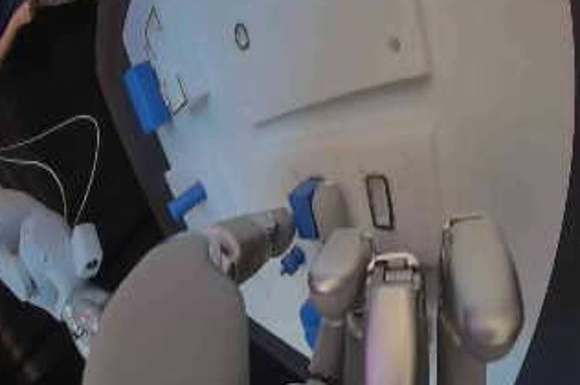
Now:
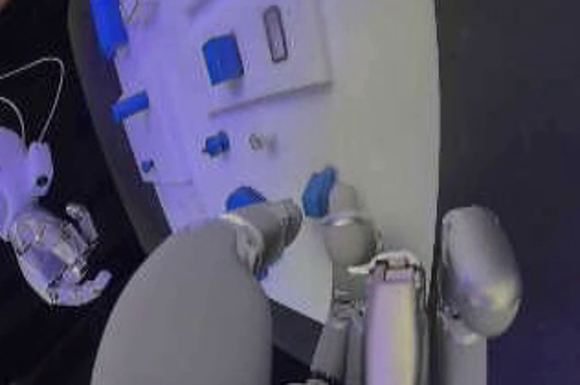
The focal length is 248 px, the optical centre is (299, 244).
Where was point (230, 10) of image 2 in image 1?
[317, 152]
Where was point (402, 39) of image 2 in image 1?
[522, 242]
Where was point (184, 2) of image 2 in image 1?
[249, 116]
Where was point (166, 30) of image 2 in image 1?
[222, 129]
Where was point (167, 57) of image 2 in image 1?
[227, 159]
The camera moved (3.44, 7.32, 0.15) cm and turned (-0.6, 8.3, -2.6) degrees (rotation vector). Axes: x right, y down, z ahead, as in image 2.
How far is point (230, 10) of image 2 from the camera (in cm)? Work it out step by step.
In image 1: (317, 152)
Lens distortion: too large to triangulate
Depth ≈ 11.9 cm
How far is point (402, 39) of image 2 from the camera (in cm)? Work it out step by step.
In image 1: (522, 242)
Lens distortion: too large to triangulate
Depth ≈ 8.8 cm
